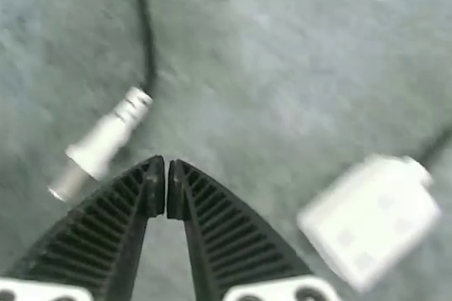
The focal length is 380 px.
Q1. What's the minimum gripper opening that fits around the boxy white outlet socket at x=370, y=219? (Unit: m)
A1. 0.061 m

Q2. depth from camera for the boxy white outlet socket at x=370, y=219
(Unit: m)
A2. 0.158 m

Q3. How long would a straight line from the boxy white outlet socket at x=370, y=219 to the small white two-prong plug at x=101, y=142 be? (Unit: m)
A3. 0.118 m

